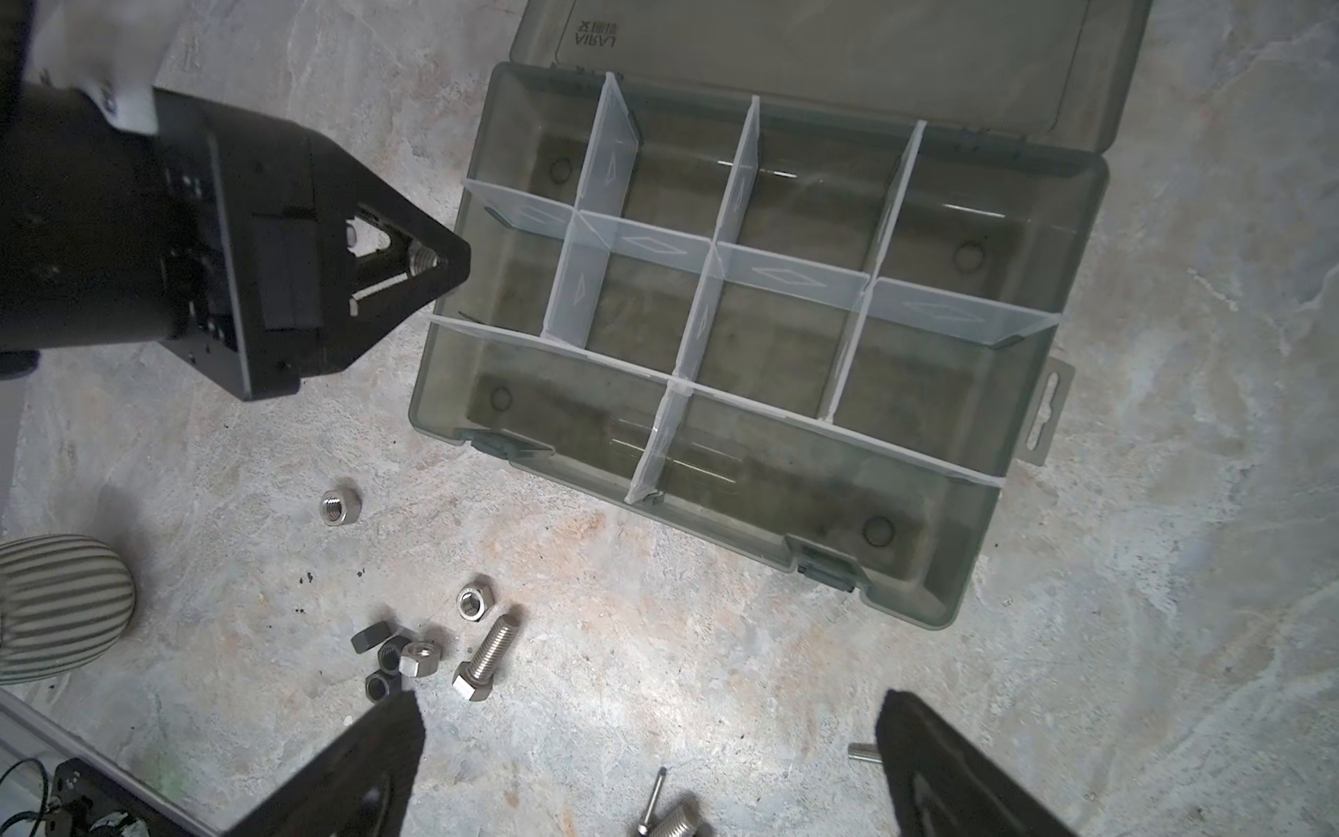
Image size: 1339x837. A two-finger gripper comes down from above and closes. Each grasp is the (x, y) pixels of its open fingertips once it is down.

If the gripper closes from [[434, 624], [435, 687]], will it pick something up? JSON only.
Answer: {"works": true}

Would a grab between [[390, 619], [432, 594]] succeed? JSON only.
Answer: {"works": false, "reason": "misses"}

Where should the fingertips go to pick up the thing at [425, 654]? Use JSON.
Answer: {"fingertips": [[426, 681], [430, 628]]}

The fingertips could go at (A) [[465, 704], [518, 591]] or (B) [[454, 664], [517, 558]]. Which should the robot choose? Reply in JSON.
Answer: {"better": "A", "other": "slips"}

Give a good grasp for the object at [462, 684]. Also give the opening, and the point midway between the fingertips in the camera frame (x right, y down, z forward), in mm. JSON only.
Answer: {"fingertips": [[471, 635], [518, 668]], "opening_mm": 39, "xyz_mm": [-100, 124, 309]}

